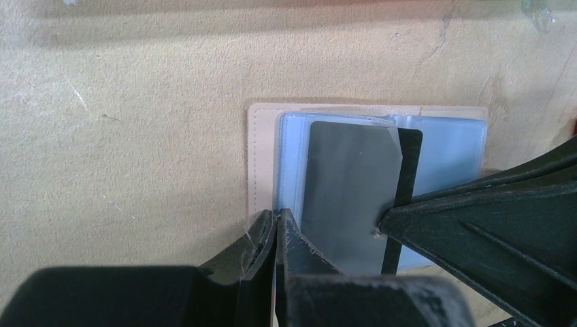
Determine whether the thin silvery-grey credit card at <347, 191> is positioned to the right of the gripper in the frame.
Yes

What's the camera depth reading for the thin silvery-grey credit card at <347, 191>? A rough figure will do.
0.16 metres

